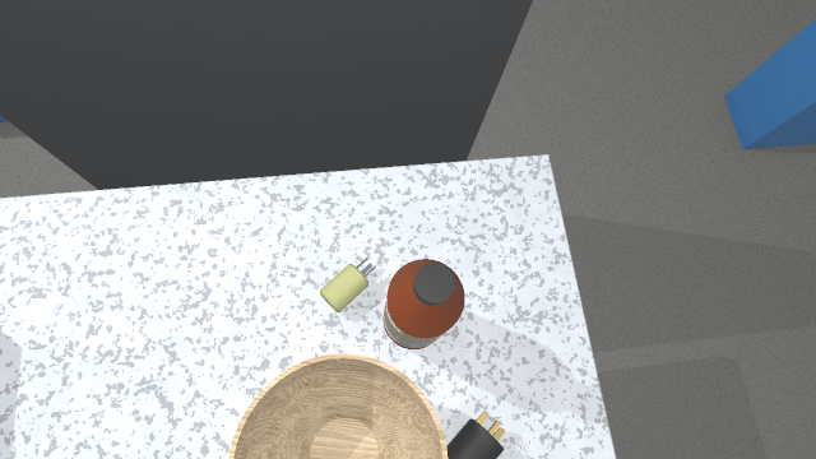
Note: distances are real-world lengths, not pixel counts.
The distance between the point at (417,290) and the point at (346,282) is 7 inches.
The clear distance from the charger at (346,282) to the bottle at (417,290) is 1 inch.
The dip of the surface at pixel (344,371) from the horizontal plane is 65°.
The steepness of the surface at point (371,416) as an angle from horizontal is 51°.
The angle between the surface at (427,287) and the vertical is 90°.
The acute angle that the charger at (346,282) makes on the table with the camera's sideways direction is 44°.
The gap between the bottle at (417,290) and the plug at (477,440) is 3 inches.
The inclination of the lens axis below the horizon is 72°.
